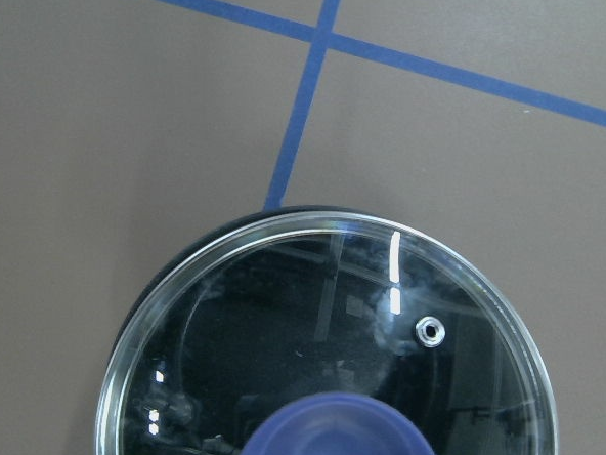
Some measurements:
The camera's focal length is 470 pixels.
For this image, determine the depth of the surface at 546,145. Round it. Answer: Looks like 29 cm.
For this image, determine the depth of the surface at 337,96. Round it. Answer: Looks like 29 cm.
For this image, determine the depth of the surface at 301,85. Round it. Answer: Looks like 29 cm.
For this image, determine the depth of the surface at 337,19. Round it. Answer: Looks like 29 cm.
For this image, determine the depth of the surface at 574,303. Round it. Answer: Looks like 29 cm.
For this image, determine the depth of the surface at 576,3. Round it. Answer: Looks like 30 cm.
